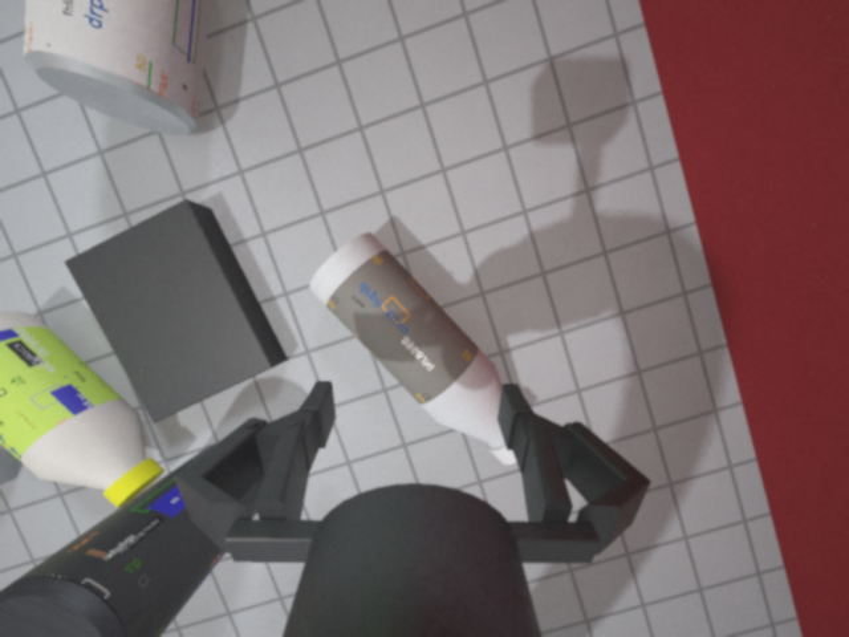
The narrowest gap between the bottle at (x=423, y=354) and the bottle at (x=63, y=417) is 6.5 inches.
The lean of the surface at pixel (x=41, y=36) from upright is 83 deg.
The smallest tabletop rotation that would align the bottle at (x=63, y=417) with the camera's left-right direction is 46 deg.
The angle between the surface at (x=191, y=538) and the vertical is 0 deg.
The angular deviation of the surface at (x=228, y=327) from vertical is 90 deg.
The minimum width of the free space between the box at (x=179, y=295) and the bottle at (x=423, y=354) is 2.0 inches.
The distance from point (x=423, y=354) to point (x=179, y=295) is 6.8 inches.
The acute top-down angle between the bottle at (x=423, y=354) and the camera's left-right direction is 47 deg.
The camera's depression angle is 85 deg.
